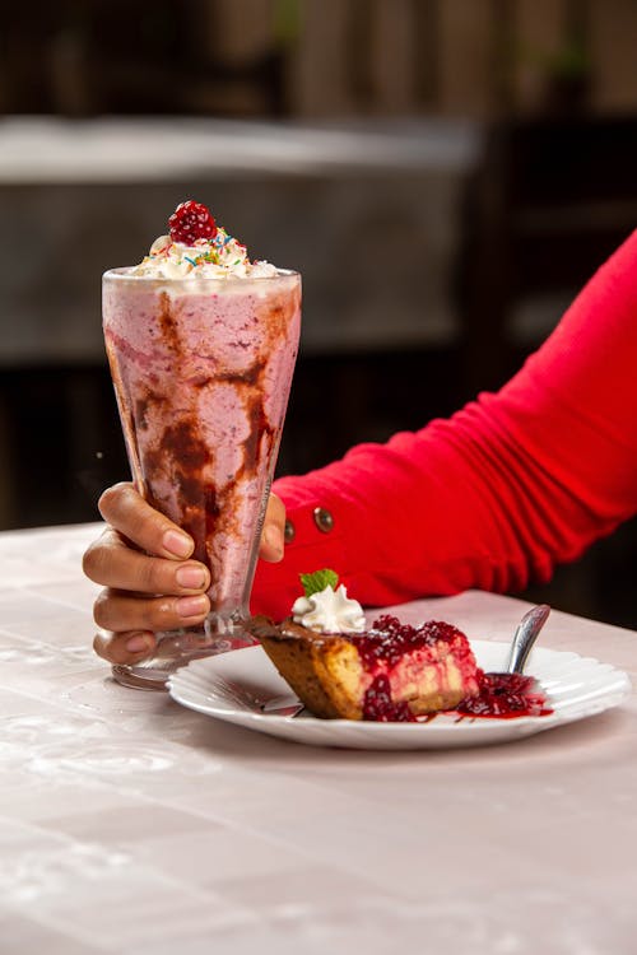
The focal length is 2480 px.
Operator: Along the viewing direction, how far away is the white ceramic plate?
1. 155.7 centimeters
2. 106.1 centimeters
3. 72.4 centimeters
Robot: 2
Operator: I need the width of the tall sundae glass.
1. 7.3 centimeters
2. 34.0 centimeters
3. 15.8 centimeters
4. 3.4 centimeters
Robot: 1
Operator: Q: distance between the white ceramic plate at pixel (261, 683) and the slice of cheesecake at pixel (372, 669)?
1. 7.9 centimeters
2. 4.9 centimeters
3. 12.7 centimeters
Robot: 1
Operator: Say the depth of the slice of cheesecake.
1. 463.0 centimeters
2. 166.4 centimeters
3. 99.8 centimeters
4. 277.6 centimeters
Robot: 3
Operator: What is the maximum extent of the tall sundae glass?
1. 20.0 centimeters
2. 28.4 centimeters
Robot: 1
Operator: Tell me the distance from the viewpoint to the tall sundae glass.
1. 110.2 centimeters
2. 31.1 centimeters
3. 58.5 centimeters
Robot: 1
